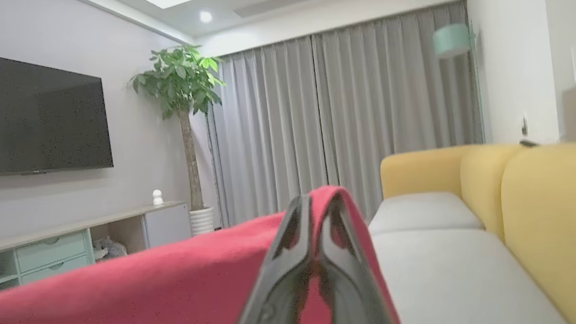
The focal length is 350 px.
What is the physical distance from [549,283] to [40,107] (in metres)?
2.851

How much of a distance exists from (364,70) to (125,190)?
2.544 meters

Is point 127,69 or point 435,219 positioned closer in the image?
point 435,219

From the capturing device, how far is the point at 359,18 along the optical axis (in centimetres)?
364.5

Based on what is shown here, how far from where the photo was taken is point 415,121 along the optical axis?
347.2cm

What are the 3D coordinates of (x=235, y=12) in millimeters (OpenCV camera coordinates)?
(-562, -1609, 3886)

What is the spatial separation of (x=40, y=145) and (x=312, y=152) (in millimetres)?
2407

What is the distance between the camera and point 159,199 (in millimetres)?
3195

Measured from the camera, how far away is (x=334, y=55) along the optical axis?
12.297 ft

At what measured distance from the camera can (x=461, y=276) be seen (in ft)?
2.972

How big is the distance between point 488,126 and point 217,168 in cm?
293.8

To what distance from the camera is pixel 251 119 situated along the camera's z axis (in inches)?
161.74

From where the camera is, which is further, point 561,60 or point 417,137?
point 417,137

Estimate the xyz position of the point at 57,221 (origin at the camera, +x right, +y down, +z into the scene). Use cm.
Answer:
(-157.5, 41.1, 246.3)

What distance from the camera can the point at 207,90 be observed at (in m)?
3.412

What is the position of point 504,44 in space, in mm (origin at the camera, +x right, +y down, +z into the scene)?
(1394, -760, 2181)

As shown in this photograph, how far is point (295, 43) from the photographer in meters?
3.900

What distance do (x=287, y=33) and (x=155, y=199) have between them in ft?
7.304

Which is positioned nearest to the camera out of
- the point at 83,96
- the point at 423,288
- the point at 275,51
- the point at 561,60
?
the point at 423,288

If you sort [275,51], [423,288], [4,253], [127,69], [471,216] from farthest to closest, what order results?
[275,51]
[127,69]
[4,253]
[471,216]
[423,288]

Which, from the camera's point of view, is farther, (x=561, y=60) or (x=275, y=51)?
(x=275, y=51)

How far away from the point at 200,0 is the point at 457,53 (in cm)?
246.3

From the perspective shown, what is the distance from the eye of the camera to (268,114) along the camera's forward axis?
4034mm
